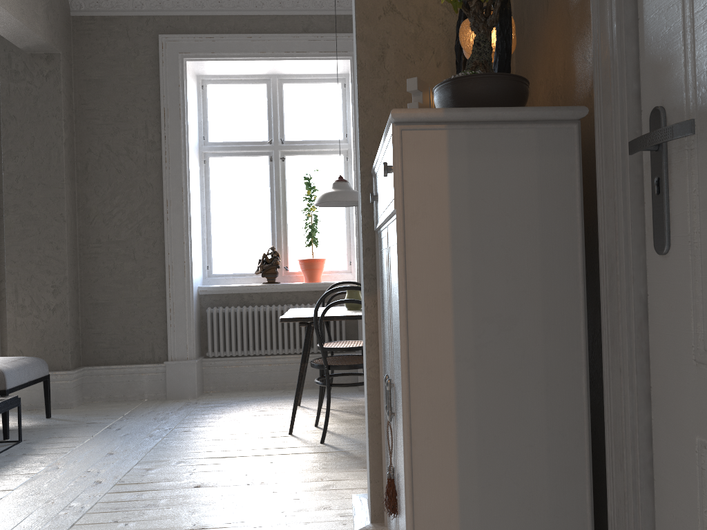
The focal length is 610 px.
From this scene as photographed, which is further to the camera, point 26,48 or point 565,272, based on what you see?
point 26,48

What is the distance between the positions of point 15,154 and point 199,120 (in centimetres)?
145

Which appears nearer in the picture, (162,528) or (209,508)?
(162,528)

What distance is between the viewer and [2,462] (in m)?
3.40

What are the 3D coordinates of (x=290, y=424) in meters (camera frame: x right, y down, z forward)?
(-0.55, 0.99, 3.79)

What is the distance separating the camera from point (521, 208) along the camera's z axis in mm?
1107

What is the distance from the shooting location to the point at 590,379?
130cm

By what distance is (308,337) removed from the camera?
153 inches

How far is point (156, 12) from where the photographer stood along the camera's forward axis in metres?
5.01

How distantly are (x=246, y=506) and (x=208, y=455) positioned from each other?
0.85m

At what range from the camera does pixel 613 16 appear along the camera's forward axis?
1.03m

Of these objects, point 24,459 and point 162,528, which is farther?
point 24,459

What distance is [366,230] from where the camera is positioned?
173 cm

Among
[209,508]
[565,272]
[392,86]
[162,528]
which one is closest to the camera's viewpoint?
[565,272]

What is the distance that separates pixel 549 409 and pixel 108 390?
4.65m

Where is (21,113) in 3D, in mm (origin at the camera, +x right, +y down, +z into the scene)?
(-2780, -1176, 4746)

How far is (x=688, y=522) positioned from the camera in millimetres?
906

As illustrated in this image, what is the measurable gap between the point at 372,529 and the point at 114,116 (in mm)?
4393

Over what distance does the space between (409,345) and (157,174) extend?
4.43m

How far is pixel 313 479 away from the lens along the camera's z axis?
2.94 meters

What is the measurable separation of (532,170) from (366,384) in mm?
875

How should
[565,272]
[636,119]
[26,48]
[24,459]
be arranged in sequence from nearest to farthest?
[636,119], [565,272], [24,459], [26,48]

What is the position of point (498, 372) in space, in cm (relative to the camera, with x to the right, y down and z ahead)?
(21, 19, 110)
